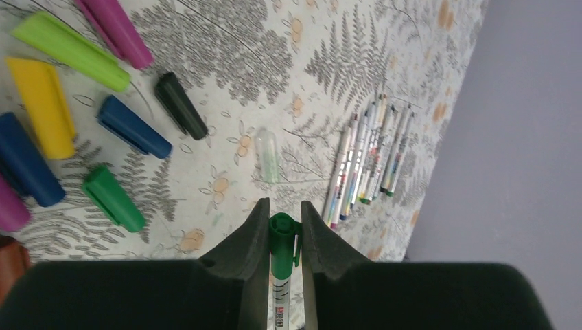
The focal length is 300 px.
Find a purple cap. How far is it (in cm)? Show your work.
Pixel: (127, 49)
Edges: (104, 38), (129, 19)
Apparent size = sqrt((129 - 104)^2 + (38 - 19)^2) = 31 px
Physical size: about 1.4 cm
Depth = focal length * physical size / apparent size = 300 * 1.4 / 31 = 13.5 cm
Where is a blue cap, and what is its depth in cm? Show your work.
Pixel: (118, 118)
Edges: (102, 105), (163, 157)
Apparent size = sqrt((163 - 102)^2 + (157 - 105)^2) = 80 px
Physical size: about 3.9 cm
Depth = focal length * physical size / apparent size = 300 * 3.9 / 80 = 14.6 cm
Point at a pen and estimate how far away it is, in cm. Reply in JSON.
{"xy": [403, 146], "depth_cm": 45.3}
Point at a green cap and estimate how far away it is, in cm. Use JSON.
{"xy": [283, 226], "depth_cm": 12.9}
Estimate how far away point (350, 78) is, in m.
0.298
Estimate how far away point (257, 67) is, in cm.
20.6
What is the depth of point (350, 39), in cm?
28.0
